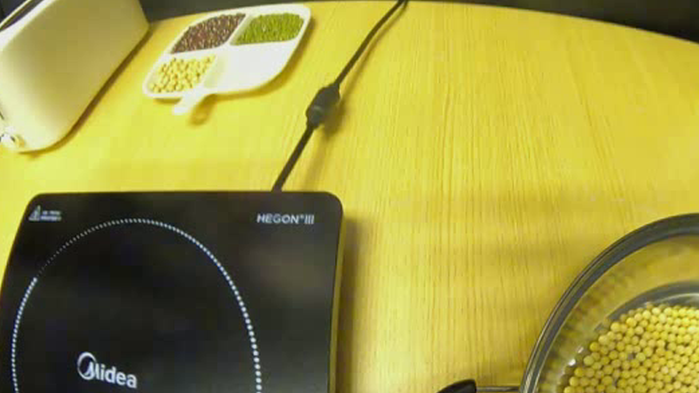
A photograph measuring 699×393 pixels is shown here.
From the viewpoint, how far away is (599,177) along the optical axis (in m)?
0.276

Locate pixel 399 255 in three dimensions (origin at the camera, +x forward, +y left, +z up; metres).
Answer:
(0.261, -0.030, -0.041)

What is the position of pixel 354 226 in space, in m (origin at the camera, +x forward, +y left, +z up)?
(0.278, -0.003, -0.021)

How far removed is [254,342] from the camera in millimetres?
197

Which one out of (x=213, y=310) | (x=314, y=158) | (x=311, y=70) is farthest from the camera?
(x=311, y=70)

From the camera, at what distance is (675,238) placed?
0.168 m

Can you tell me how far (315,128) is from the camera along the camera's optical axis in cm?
31.2

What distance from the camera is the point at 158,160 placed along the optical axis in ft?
1.122

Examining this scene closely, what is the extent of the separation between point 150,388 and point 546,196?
283 mm

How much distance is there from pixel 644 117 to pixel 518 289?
0.227m

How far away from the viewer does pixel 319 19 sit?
42.8 cm

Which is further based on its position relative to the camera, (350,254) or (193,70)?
(193,70)

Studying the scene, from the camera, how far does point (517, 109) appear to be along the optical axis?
324mm

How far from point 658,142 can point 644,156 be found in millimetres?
27

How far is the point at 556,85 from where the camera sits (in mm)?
338

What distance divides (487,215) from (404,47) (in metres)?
0.214

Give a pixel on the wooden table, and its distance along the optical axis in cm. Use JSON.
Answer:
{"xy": [470, 153], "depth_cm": 30.2}

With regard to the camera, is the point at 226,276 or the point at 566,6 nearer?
the point at 226,276

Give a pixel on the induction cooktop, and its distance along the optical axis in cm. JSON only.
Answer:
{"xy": [161, 327], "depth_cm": 20.8}
